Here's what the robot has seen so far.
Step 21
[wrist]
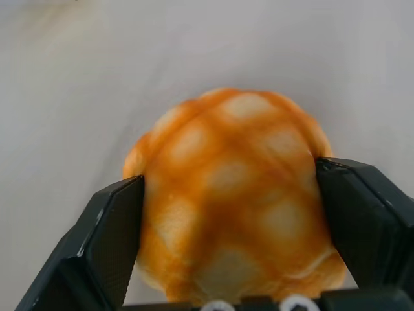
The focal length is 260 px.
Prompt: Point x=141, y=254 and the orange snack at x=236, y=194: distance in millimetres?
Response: 39 millimetres

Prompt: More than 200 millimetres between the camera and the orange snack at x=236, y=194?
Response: no

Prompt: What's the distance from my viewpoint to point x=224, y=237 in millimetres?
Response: 74 millimetres

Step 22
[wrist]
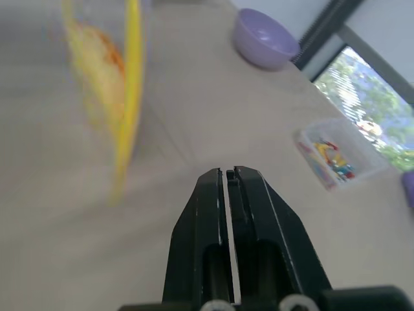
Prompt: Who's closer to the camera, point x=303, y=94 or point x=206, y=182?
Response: point x=206, y=182

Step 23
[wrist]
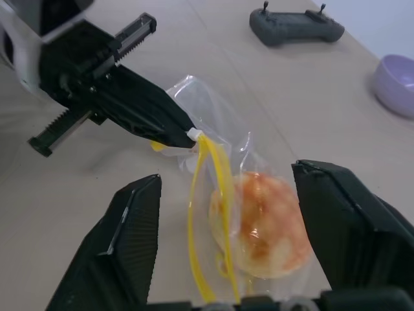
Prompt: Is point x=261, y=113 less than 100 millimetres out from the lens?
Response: no

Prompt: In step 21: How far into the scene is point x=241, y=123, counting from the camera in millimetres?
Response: 84 millimetres

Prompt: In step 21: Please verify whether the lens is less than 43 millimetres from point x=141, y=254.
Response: no

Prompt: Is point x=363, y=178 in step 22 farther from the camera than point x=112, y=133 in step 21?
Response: yes

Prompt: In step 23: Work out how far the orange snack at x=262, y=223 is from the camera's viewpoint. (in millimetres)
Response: 210 millimetres

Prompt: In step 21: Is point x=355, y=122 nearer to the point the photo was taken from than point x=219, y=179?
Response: no

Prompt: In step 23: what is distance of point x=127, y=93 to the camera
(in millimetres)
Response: 168 millimetres

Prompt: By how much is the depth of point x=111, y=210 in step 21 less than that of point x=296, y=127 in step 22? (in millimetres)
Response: 334 millimetres

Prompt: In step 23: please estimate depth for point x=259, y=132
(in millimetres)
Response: 311 millimetres

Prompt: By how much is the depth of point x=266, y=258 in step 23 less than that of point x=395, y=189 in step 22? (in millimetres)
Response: 228 millimetres

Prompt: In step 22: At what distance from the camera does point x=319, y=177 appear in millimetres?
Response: 351 millimetres

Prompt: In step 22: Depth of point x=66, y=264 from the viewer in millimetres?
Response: 177 millimetres

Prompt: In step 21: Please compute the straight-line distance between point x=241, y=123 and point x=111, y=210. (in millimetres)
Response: 48 millimetres

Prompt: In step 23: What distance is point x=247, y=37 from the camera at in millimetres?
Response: 462 millimetres

